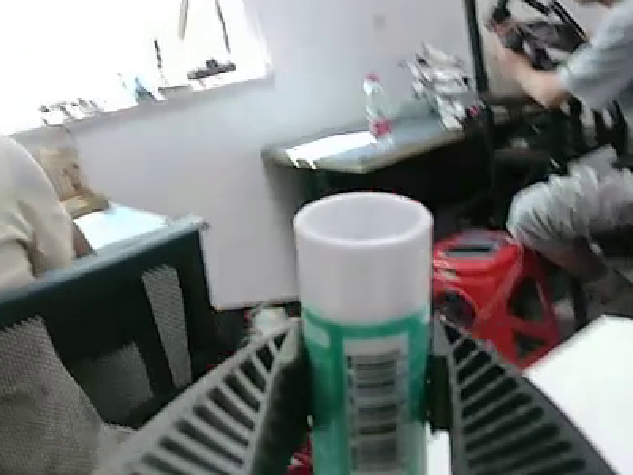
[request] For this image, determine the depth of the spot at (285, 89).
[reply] 262.9 cm.
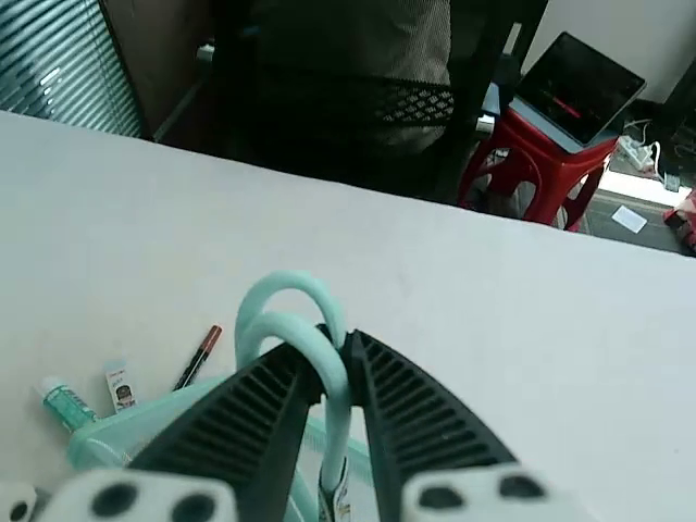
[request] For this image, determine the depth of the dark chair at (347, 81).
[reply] 82.5 cm.
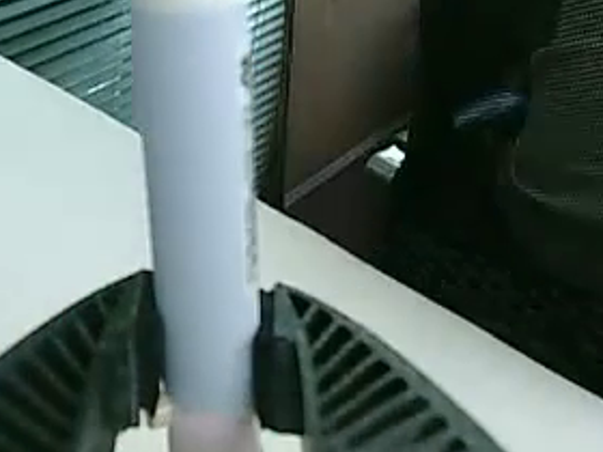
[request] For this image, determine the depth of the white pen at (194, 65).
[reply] 11.6 cm.
